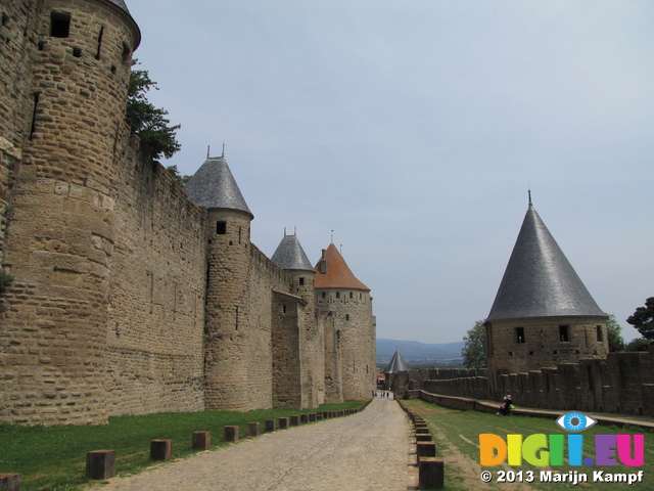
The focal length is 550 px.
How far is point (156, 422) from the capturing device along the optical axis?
43.0 ft

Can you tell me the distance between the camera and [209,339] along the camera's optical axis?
21094mm

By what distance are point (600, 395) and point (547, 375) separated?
12.7 feet

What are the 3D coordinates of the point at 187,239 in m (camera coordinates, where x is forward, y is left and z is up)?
(19.58, 4.97, 0.20)

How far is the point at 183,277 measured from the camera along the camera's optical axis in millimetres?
19016

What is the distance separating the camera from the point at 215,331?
69.6 ft

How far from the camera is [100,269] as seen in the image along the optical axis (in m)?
11.6

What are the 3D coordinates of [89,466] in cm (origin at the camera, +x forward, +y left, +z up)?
(645, 279, -260)

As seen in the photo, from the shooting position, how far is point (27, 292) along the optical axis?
10.4 meters

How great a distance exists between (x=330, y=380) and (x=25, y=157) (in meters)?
31.9

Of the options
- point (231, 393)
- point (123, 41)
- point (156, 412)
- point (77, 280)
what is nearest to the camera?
point (77, 280)

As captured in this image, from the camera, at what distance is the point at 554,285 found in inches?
1235

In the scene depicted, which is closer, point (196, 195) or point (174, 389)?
point (174, 389)

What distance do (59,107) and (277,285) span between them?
19.8m

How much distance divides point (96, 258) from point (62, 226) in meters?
0.94

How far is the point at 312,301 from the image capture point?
35.1 metres

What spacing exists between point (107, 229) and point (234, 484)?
7374mm

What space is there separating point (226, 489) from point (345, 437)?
6.49 metres

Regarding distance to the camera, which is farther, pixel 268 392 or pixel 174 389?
pixel 268 392

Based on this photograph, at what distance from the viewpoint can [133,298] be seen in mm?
15039

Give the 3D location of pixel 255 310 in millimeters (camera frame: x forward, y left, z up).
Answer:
(25578, 3304, -3019)

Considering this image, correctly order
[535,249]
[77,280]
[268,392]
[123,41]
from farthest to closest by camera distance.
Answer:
[535,249] > [268,392] > [123,41] > [77,280]

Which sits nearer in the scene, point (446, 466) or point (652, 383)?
point (446, 466)
